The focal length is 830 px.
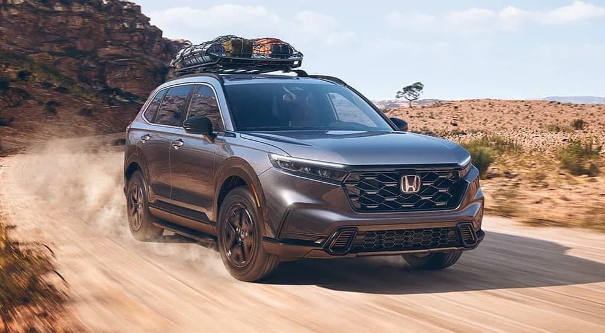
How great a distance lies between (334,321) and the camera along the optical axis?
5637 millimetres

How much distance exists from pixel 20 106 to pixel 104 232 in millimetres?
34199

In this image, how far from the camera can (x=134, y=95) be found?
53.8m

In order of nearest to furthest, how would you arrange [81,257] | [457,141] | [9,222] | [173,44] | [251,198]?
[251,198] < [81,257] < [9,222] < [457,141] < [173,44]

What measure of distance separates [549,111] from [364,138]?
74.9 meters

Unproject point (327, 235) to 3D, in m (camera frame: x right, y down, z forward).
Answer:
(0.19, 0.52, 6.29)

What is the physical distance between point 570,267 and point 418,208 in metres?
2.00

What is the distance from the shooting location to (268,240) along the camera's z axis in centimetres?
654

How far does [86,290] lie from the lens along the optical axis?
22.0 feet

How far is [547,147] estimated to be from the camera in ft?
87.8

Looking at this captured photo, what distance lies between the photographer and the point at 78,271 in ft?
24.7

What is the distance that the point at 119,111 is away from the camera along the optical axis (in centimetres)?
4841

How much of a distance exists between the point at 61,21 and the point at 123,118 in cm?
1340

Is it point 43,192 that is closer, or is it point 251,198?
point 251,198

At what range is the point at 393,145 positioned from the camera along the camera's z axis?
22.1 ft

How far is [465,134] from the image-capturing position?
4675cm

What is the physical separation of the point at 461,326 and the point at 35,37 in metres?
54.3

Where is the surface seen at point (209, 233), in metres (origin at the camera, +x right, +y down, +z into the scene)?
(-0.87, 0.62, 7.74)

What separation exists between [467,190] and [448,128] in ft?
188

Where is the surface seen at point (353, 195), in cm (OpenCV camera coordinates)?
(38, 22, 631)

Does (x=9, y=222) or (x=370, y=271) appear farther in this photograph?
(x=9, y=222)

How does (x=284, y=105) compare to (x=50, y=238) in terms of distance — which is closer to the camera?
(x=284, y=105)

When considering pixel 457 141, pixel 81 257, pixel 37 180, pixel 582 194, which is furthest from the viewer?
pixel 457 141
